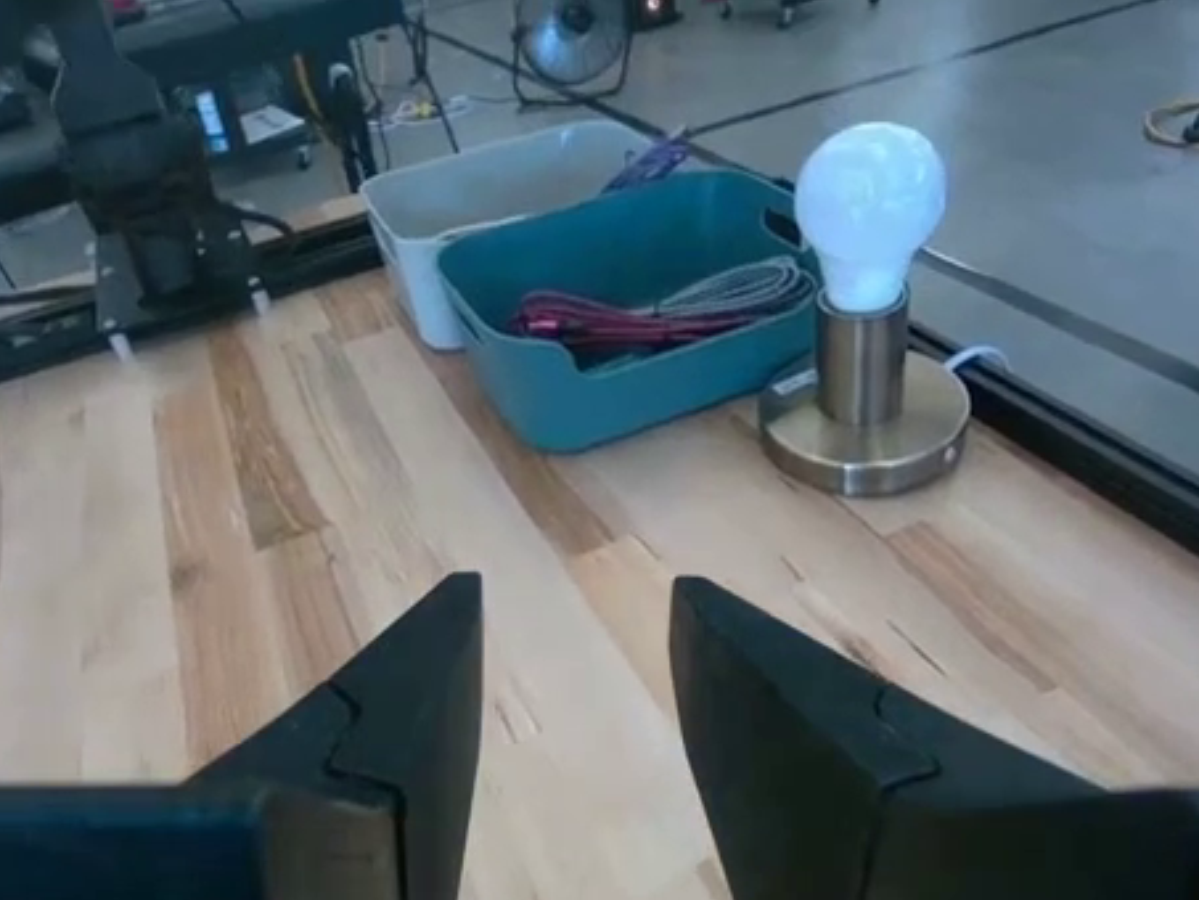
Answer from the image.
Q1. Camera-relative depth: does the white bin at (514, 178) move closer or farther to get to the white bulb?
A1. closer

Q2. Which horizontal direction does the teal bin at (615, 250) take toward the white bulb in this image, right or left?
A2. right

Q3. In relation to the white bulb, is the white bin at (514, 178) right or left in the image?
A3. left

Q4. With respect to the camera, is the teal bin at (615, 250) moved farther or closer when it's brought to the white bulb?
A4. closer

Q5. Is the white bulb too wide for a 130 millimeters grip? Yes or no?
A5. No.

